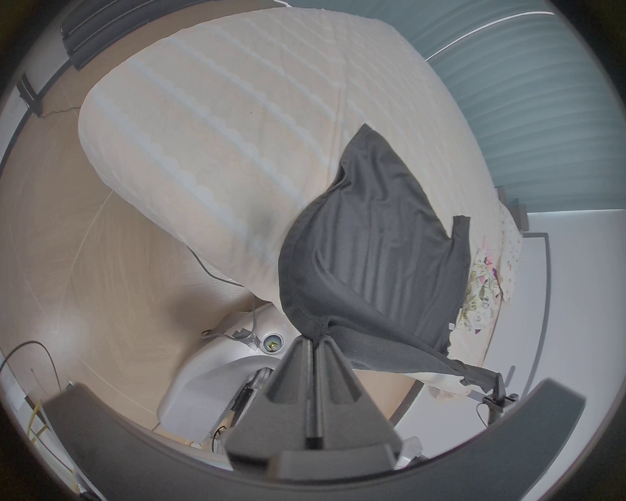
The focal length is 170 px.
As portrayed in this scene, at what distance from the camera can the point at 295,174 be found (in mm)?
207

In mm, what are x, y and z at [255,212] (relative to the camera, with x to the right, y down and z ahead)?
(-65, -44, 187)

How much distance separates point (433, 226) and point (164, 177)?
0.484 metres

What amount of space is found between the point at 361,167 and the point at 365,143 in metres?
0.051

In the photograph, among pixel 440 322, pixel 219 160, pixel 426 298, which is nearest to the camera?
pixel 219 160

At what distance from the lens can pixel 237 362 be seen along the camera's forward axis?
1.086ft

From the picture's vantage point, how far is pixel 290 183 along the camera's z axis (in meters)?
0.204

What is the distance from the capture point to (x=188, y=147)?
0.490ft

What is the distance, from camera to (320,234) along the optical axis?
21.9 cm

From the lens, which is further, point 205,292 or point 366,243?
point 205,292

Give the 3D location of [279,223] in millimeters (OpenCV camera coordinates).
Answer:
(-39, -32, 200)

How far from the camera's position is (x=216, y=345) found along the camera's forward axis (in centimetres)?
33.2

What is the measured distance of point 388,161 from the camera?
0.267 m

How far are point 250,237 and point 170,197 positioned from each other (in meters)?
0.106

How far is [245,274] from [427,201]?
0.378 m

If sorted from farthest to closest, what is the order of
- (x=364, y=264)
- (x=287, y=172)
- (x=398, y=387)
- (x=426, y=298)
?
(x=398, y=387) → (x=426, y=298) → (x=364, y=264) → (x=287, y=172)

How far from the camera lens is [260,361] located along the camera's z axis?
13.86 inches

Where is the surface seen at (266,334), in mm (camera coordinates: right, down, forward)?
(-104, 191, 358)

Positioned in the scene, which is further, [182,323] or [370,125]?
[182,323]

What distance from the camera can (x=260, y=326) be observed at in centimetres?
36.8

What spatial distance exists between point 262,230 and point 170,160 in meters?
0.138

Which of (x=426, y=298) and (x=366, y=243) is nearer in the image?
(x=366, y=243)

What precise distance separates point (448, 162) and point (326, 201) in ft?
1.682
